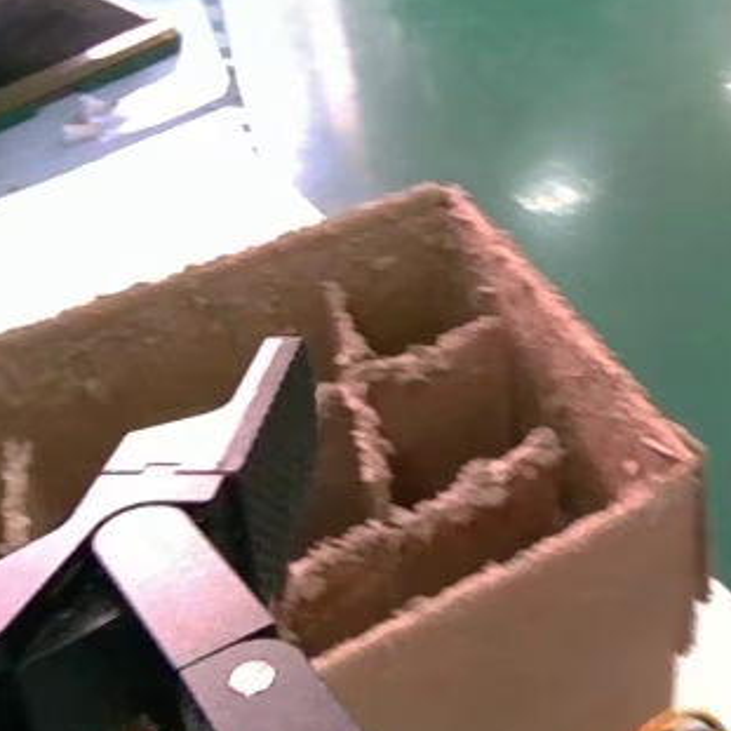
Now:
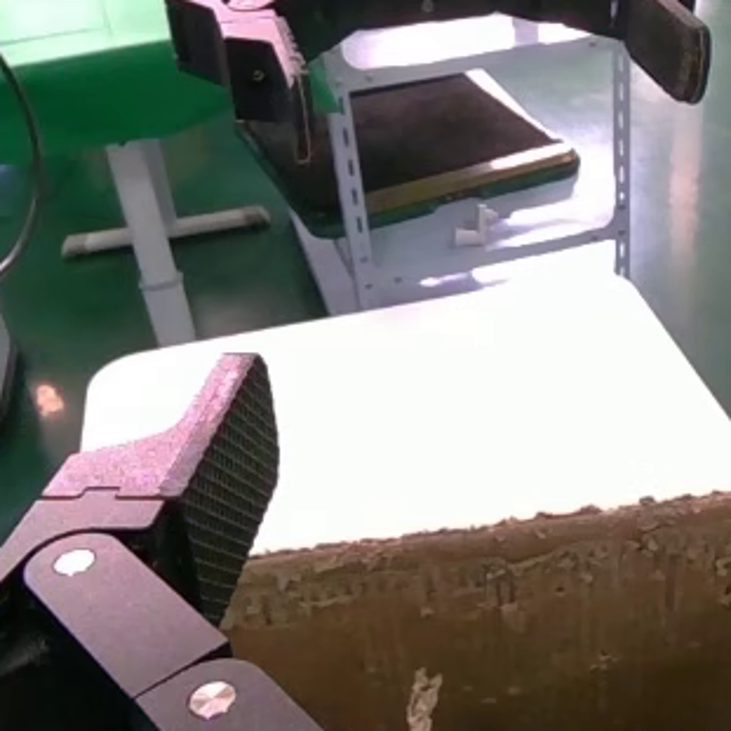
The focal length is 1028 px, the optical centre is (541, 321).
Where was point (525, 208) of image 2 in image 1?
[133, 93]
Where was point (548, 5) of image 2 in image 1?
out of view
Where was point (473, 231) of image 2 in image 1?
[82, 125]
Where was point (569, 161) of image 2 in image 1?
[170, 37]
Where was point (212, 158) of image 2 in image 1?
out of view
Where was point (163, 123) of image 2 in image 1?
out of view
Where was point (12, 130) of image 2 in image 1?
out of view
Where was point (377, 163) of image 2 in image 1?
out of view
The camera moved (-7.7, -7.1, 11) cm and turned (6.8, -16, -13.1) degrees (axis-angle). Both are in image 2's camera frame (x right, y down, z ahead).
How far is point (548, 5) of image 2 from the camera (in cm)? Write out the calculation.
Same point in image 1: out of view, so can't triangulate
Depth by eye ~ 32.1 cm
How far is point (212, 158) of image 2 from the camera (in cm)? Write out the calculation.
Same point in image 1: out of view, so can't triangulate
Depth by eye ~ 318.0 cm
